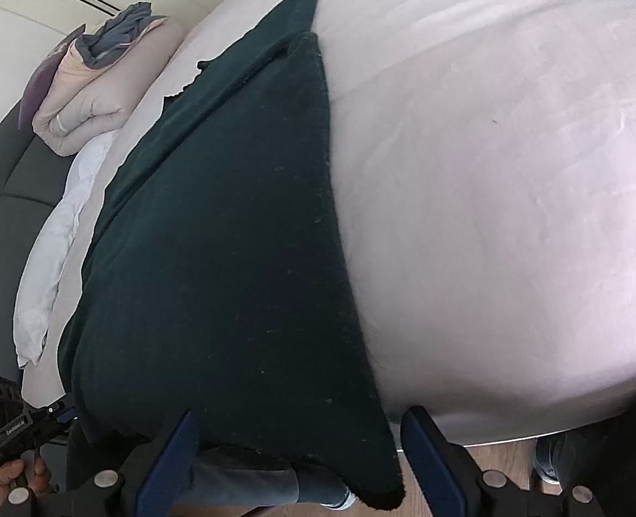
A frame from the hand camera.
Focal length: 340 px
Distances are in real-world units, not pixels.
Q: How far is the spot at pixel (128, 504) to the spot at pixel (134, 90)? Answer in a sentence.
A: The distance from the spot at pixel (128, 504) to the spot at pixel (134, 90) is 1.499 m.
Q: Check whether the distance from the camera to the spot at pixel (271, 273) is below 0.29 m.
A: yes
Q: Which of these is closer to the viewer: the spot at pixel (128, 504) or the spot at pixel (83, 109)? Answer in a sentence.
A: Of the spot at pixel (83, 109) and the spot at pixel (128, 504), the one nearer the lens is the spot at pixel (128, 504).
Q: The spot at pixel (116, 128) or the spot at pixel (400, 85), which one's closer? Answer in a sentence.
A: Of the spot at pixel (116, 128) and the spot at pixel (400, 85), the one nearer the lens is the spot at pixel (400, 85).
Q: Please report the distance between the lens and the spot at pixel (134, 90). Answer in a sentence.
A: The distance from the camera to the spot at pixel (134, 90) comes out to 1.131 m.
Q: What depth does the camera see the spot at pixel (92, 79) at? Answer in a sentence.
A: Along the camera's viewing axis, the spot at pixel (92, 79) is 1.012 m out.
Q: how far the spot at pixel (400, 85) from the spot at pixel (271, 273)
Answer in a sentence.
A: The estimated distance from the spot at pixel (271, 273) to the spot at pixel (400, 85) is 0.111 m.
